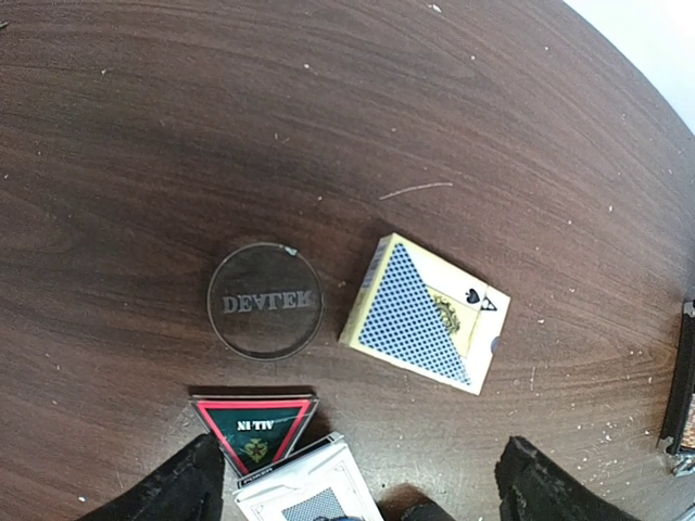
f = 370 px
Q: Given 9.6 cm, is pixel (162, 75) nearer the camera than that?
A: No
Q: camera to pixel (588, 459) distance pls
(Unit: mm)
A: Roughly 269 mm
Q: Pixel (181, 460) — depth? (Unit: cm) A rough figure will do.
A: Roughly 7 cm
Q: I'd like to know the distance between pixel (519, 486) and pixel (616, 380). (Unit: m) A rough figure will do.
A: Roughly 0.30 m
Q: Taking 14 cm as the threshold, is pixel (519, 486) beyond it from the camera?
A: No
